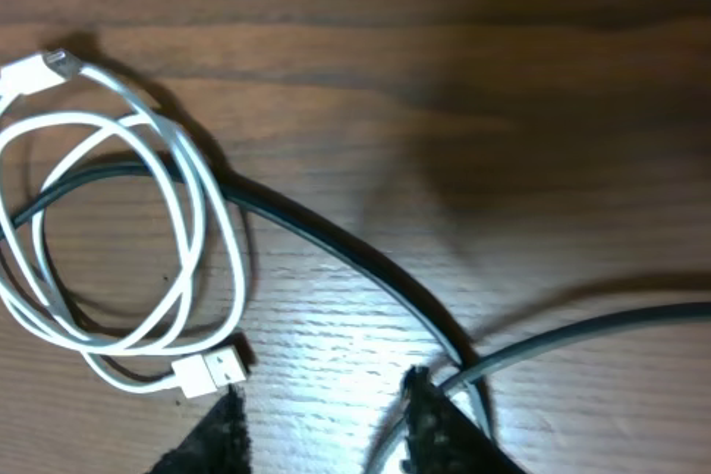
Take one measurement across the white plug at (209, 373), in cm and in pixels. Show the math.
Physical span ≈ 1.3 cm
Endpoints: (204, 353), (215, 391)
Apparent span = √((215 − 204)² + (391 − 353)²) = 40 px
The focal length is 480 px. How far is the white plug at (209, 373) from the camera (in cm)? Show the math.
Distance = focal length × physical span ÷ apparent span = 480 × 1.3 ÷ 40 = 15.6 cm
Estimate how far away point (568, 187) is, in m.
0.116
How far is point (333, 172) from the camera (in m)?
0.133
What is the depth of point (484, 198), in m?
0.123
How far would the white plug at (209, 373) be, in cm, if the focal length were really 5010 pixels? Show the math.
Distance = focal length × physical span ÷ apparent span = 5010 × 1.3 ÷ 40 = 162.8 cm
